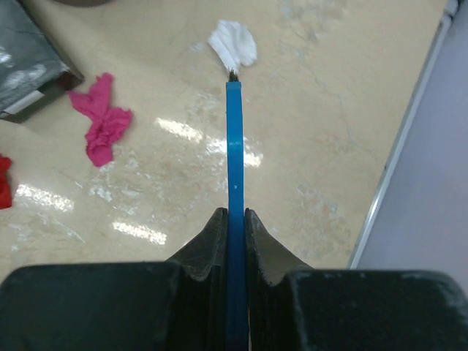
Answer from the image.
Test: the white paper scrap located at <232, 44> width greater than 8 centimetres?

no

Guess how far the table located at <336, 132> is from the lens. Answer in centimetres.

42.6 centimetres

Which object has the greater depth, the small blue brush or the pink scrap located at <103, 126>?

the pink scrap

